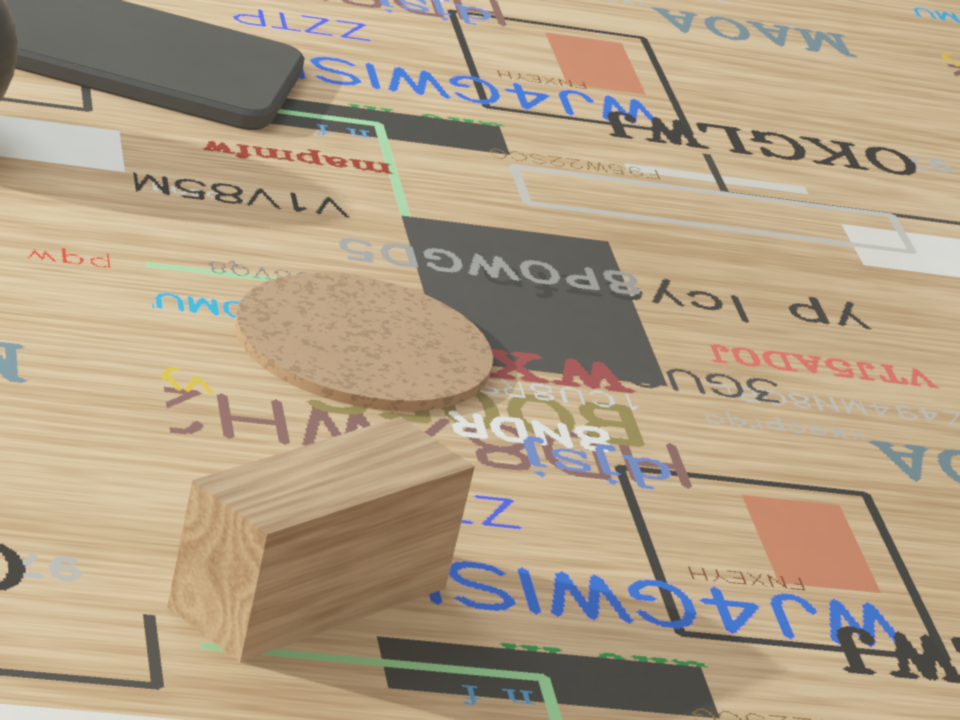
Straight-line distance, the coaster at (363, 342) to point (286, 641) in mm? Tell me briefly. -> Going straight from the coaster at (363, 342) to point (286, 641) covers 186 mm.
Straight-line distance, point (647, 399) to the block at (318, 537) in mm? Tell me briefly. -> Going straight from point (647, 399) to the block at (318, 537) covers 221 mm.
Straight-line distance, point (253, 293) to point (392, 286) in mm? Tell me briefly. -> Going straight from point (253, 293) to point (392, 286) covers 53 mm.
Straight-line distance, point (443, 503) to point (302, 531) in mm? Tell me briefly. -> Going straight from point (443, 503) to point (302, 531) covers 58 mm.
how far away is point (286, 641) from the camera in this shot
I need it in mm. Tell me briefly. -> Relative to the camera, point (286, 641) sits at a depth of 931 mm.
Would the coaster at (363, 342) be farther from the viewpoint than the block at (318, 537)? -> yes
